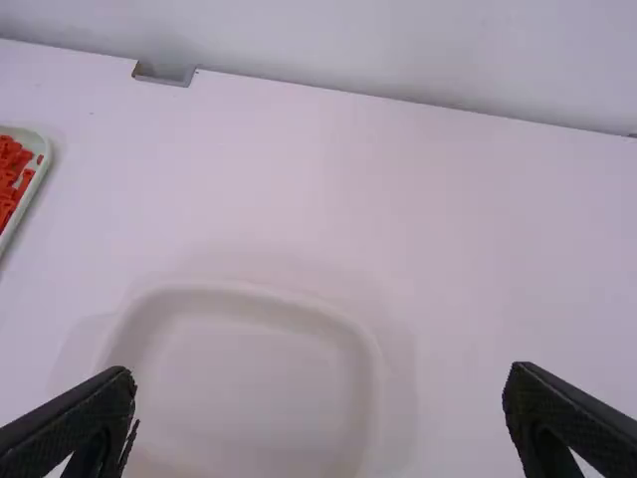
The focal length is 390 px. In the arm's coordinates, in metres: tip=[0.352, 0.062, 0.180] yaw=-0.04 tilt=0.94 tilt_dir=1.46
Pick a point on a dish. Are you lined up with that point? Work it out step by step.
Dish: pixel (250, 368)
Where the gripper would land if it went straight down: (294, 428)
Error right in the image ≈ -0.036 m
Error up in the image ≈ 0.042 m
Image right, in the arm's axes = (cos(yaw), sin(yaw)) = (cos(-0.04), sin(-0.04)) = (0.999, -0.040)
Image up, in the arm's axes = (-sin(yaw), cos(yaw)) = (0.040, 0.999)
Move = error right × image right + error up × image up = -0.036 × (0.999, -0.040) + 0.042 × (0.040, 0.999) = (-0.034, 0.043) m
Goal = tip + move = (0.352, 0.062) + (-0.034, 0.043) = (0.318, 0.105) m
Length of the move = √((-0.034)² + 0.043²) = 0.055 m
Lined up (within 0.02 m)? 0.055 ≥ 0.02, so no
